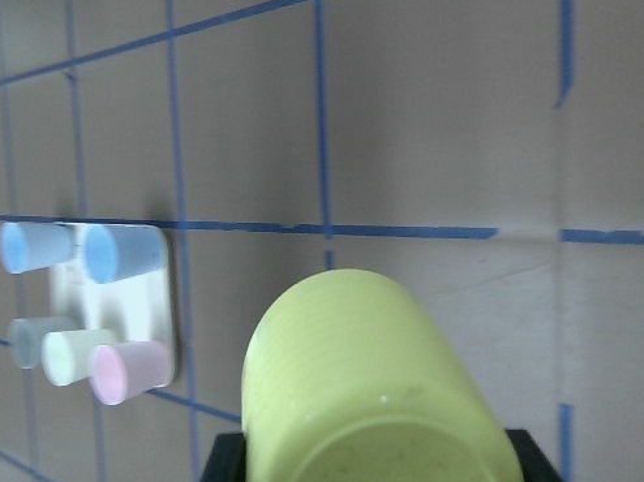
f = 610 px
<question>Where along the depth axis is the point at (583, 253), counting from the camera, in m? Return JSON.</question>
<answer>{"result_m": 0.491}</answer>
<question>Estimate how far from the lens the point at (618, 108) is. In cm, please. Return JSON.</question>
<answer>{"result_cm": 46.3}</answer>
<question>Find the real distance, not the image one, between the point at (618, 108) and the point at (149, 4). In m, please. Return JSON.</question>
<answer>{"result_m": 0.600}</answer>
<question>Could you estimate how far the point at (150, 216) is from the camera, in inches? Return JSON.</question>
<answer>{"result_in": 33.3}</answer>
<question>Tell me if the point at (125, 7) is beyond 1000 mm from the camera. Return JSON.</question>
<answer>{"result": false}</answer>
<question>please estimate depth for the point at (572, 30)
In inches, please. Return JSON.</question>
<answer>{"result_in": 18.8}</answer>
